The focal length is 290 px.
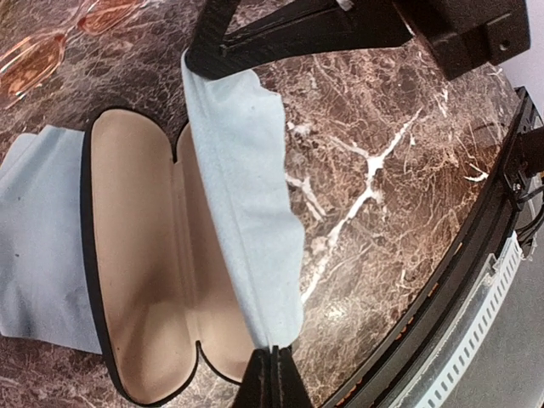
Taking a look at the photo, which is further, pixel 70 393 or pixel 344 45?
pixel 70 393

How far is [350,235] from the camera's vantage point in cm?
20.8

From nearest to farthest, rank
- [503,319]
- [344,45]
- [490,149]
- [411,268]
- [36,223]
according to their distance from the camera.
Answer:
[344,45]
[36,223]
[411,268]
[503,319]
[490,149]

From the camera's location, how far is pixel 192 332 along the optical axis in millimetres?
158

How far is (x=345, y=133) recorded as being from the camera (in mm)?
221

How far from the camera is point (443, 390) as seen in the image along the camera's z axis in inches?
8.29

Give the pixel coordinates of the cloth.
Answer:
(242, 195)

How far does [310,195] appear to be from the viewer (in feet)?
0.668

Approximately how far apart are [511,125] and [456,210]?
243mm

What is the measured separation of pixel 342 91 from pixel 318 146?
6.1 cm

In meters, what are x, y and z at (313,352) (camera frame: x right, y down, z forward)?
(0.034, 0.103, 0.185)

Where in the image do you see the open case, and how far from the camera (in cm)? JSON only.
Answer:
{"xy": [136, 255], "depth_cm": 13.7}

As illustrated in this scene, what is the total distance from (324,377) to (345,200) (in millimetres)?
133

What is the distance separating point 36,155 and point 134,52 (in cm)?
10.3

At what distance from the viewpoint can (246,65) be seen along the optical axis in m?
0.104

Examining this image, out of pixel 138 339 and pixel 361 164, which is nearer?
pixel 138 339

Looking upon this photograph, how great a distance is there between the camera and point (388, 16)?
7.0cm

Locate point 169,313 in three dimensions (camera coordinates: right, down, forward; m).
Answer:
(-0.052, 0.060, 0.148)

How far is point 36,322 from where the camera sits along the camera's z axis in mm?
135
